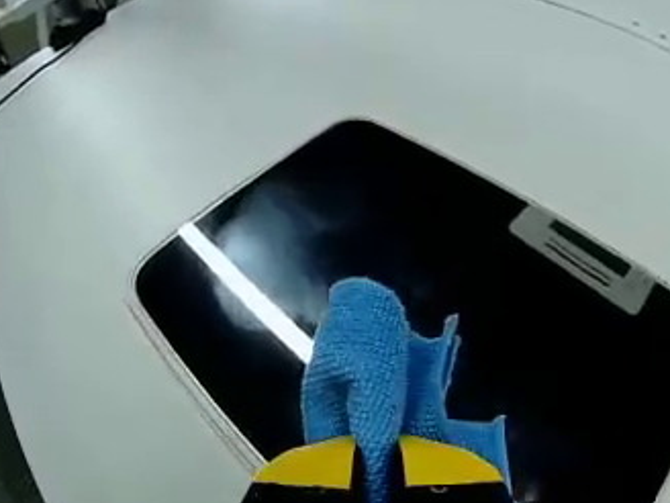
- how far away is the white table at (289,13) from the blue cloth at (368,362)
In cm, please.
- Roughly 39.0 cm.
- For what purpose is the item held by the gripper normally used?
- It is normally used for wiping and cleaning surfaces.
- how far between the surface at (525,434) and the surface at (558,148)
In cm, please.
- Roughly 16.2 cm.
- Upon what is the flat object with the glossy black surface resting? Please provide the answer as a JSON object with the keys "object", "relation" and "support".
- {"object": "flat object with glossy black surface", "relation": "on", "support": "white table"}
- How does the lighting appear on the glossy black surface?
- A bright, straight streak of reflected light is visible on the glossy black surface.
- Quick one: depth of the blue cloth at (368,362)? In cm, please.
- Roughly 11.3 cm.
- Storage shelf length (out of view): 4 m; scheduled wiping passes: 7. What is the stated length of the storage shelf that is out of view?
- The stated length of the storage shelf is 4 m.
